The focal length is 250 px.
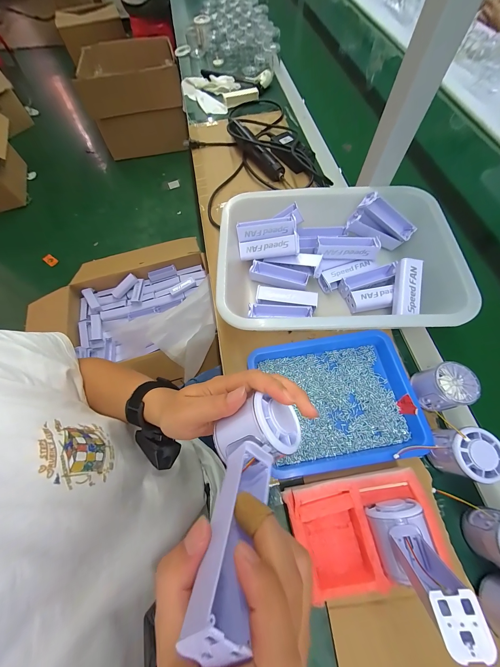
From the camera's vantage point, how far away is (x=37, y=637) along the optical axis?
15.5cm

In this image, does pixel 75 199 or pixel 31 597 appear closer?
pixel 31 597

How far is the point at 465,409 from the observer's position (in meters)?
0.336

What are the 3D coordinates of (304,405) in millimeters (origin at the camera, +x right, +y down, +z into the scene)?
(49, 65, 224)

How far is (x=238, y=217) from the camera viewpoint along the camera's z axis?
43.3cm

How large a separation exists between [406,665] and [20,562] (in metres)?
0.363

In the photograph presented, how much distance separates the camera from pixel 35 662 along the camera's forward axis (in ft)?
0.490

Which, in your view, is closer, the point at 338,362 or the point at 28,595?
the point at 28,595

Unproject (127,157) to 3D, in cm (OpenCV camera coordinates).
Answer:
(-91.1, -131.2, 183.7)

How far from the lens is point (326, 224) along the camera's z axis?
1.497 ft

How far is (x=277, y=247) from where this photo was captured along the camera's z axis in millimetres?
415

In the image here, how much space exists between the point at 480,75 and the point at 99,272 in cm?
130.3

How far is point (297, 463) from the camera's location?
0.318m

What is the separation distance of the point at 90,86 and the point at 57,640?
2206mm

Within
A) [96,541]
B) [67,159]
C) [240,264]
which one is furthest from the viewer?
[67,159]

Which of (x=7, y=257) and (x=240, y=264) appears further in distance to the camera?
(x=7, y=257)

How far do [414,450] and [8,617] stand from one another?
14.96 inches

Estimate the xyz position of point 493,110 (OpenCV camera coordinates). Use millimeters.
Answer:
(614, -562, 622)

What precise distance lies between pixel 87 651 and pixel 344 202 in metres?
0.591

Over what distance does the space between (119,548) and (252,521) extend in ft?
0.591

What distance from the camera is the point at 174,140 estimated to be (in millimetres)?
1727

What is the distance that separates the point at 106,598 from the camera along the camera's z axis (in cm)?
20.1

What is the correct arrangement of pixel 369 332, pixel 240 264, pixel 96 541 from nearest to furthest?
pixel 96 541 → pixel 369 332 → pixel 240 264
